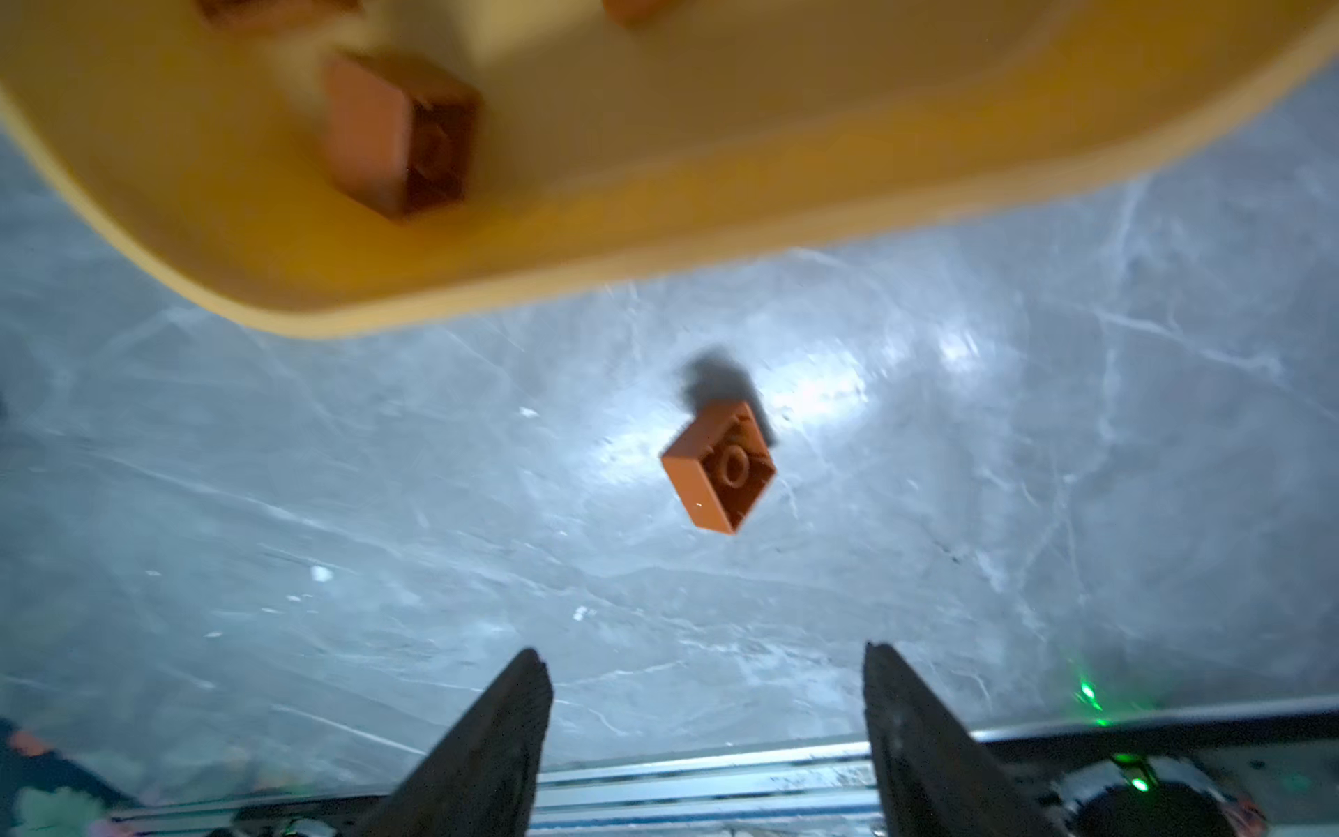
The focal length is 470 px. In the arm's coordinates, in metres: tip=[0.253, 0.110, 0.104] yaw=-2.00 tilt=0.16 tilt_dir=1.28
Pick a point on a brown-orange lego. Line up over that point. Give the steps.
Brown-orange lego: at (718, 460)
Where the gripper would land: (737, 449)
Offset right in the picture ≈ -0.006 m
Offset up in the picture ≈ -0.001 m
Picture right, in the arm's axes = (cos(yaw), sin(yaw)) = (cos(-2.00), sin(-2.00)) = (-0.416, -0.909)
Picture up, in the arm's axes = (-sin(yaw), cos(yaw)) = (0.909, -0.416)
Move = offset right × picture right + offset up × picture up = -0.006 × (-0.416, -0.909) + (-0.001) × (0.909, -0.416) = (0.002, 0.006) m
Target = tip + move = (0.253, 0.110) + (0.002, 0.006) = (0.255, 0.116) m
Length of the move = √(0.002² + 0.006²) = 0.006 m
Lined up to begin with (within 0.02 m)? 0.006 < 0.02, so yes
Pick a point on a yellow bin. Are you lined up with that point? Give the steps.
Yellow bin: at (750, 126)
Where the gripper would land: (737, 449)
Offset right in the picture ≈ -0.002 m
Offset up in the picture ≈ 0.094 m
Picture right, in the arm's axes = (cos(yaw), sin(yaw)) = (cos(-2.00), sin(-2.00)) = (-0.416, -0.909)
Picture up, in the arm's axes = (-sin(yaw), cos(yaw)) = (0.909, -0.416)
Move = offset right × picture right + offset up × picture up = -0.002 × (-0.416, -0.909) + 0.094 × (0.909, -0.416) = (0.086, -0.037) m
Target = tip + move = (0.253, 0.110) + (0.086, -0.037) = (0.339, 0.073) m
Length of the move = √(0.086² + (-0.037)²) = 0.094 m
Lined up (within 0.02 m)? 0.094 ≥ 0.02, so no
